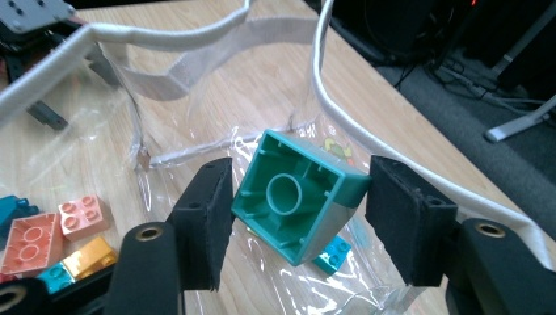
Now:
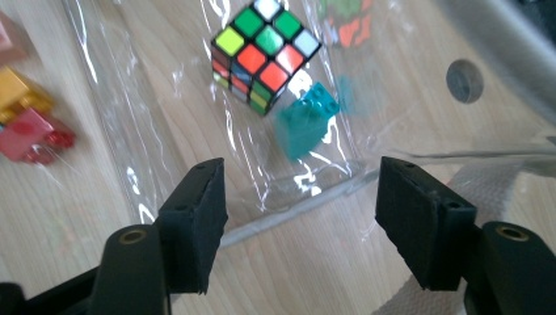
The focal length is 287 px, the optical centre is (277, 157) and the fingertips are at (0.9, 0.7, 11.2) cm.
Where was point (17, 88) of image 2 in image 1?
[102, 251]
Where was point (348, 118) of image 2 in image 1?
[363, 251]
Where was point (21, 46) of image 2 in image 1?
[107, 220]
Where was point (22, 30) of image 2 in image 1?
[109, 209]
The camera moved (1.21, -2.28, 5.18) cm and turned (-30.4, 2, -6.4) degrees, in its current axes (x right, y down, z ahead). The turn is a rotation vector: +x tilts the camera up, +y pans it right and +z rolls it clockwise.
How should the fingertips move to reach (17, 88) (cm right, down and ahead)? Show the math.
In image 1: (102, 251)
Lens distortion: small
Corrected for the turn = (102, 251) rotated by (30.4, -2, 6.4) degrees = (89, 74)
Parallax in x = 89 - 17 = 72 px
Pixels from centre = 89 - 277 = -188 px
Depth = (focal length × move right - pixels from centre × move ahead) / parallax = (287 × 1.21 - (-188) × 5.18) / 72 = (347.27 - (-973.84)) / 72 = 1321.11 / 72 = 18.3 cm
Right of the camera = (x - centre x) × depth / focal length = (17 - 277) × 18.3 / 287 = -16.6 cm
Down from the camera = (y - centre y) × depth / focal length = (88 - 157) × 18.3 / 287 = -4.4 cm
Offset = (right, down, depth) - fingertips = (-16.6, -4.4, 18.3) - (0.9, 0.7, 11.2) = (-17.5, -5.1, 7.1) cm
Between the fingers? no
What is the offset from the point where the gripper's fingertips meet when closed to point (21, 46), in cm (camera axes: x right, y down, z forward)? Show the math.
In image 1: (107, 220)
Lens distortion: small
Corrected for the turn = (107, 220) rotated by (30.4, -2, 6.4) degrees = (87, 42)
Parallax in x = 87 - 21 = 66 px
Pixels from centre = 87 - 277 = -190 px
Depth = (focal length × move right - pixels from centre × move ahead) / parallax = (287 × 1.21 - (-190) × 5.18) / 66 = (347.27 - (-984.2)) / 66 = 1331.47 / 66 = 20.2 cm
Right of the camera ≈ -18.2 cm
Down from the camera ≈ -7.9 cm
Offset = (right, down, depth) - fingertips = (-18.2, -7.9, 20.2) - (0.9, 0.7, 11.2) = (-19.1, -8.6, 9.0) cm
Between the fingers? no
